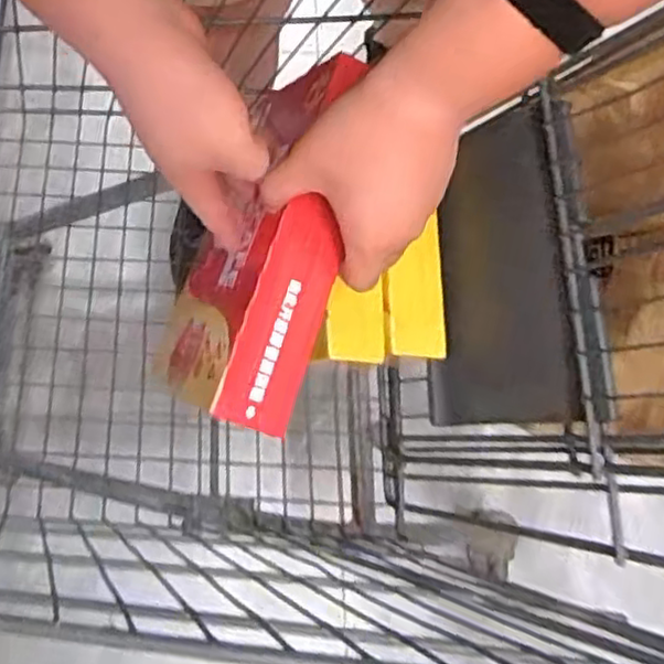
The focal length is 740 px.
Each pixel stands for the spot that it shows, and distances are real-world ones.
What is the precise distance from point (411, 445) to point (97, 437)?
0.586 meters

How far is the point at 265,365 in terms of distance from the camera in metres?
0.448

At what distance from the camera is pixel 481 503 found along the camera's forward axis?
109.4 centimetres

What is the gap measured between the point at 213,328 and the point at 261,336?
50 millimetres

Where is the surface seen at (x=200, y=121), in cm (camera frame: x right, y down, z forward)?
(-6.7, -10.8, 35.0)

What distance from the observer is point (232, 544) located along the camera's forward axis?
0.588 m

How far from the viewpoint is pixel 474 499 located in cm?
110.0

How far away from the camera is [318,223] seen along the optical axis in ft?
1.477

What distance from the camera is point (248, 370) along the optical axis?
17.45 inches

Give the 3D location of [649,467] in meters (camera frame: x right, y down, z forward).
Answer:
(0.190, 0.072, 0.498)

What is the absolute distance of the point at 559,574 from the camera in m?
1.114

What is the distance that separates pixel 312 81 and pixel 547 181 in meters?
0.186

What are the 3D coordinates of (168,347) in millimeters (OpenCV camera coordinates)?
(-122, 5, 545)

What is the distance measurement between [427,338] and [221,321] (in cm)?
17.9

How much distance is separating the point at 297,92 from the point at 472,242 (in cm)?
22.0

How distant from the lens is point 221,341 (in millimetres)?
462

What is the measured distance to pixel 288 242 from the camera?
446 millimetres
